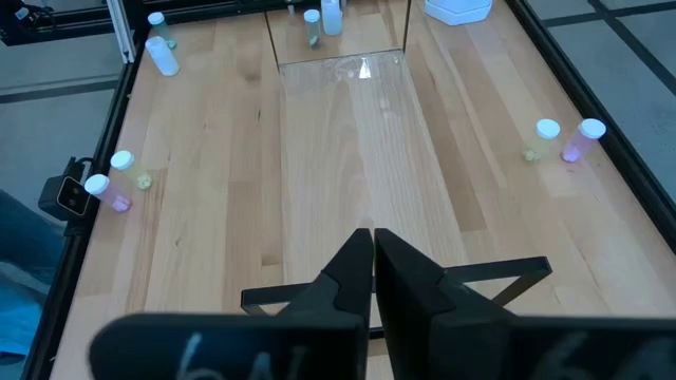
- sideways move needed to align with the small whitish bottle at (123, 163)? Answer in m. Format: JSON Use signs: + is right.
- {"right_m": -0.293}
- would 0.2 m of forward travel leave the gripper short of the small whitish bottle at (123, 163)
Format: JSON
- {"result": true}
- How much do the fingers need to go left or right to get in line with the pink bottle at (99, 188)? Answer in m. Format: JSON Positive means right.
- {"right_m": -0.312}
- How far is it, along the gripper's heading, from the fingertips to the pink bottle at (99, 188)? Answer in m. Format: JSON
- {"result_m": 0.303}
